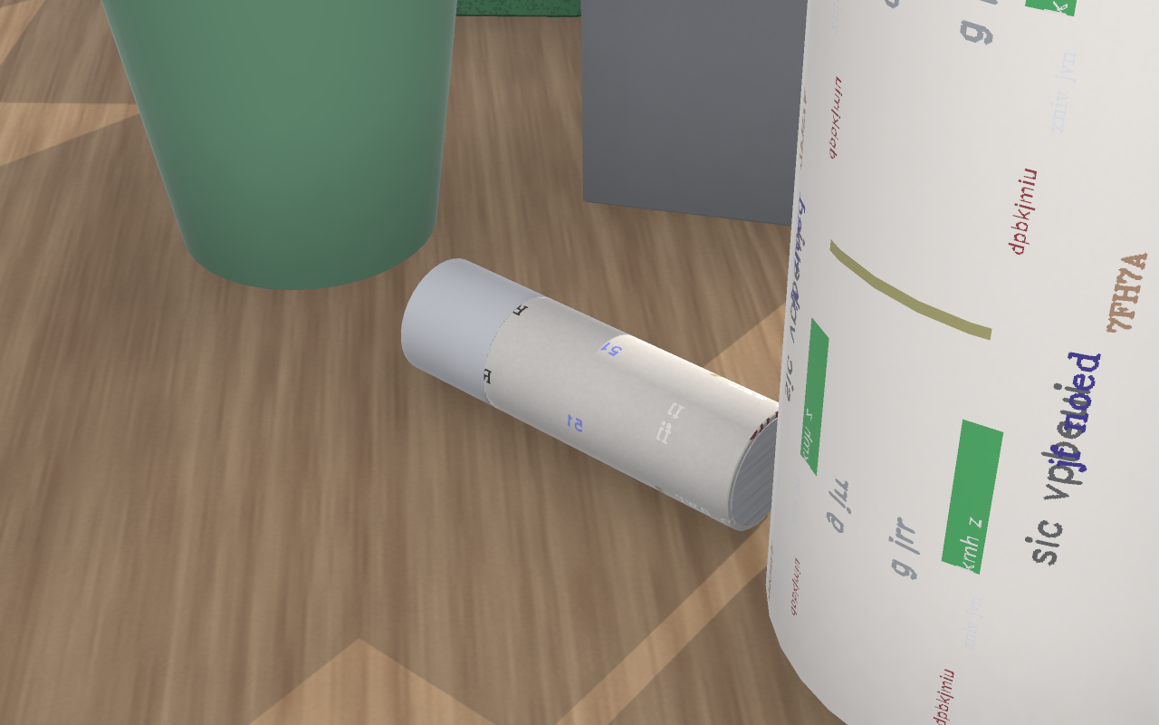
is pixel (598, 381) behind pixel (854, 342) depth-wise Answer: yes
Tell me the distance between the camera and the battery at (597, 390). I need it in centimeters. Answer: ~28.0 cm
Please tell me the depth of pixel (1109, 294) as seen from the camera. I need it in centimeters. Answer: ~18.1 cm
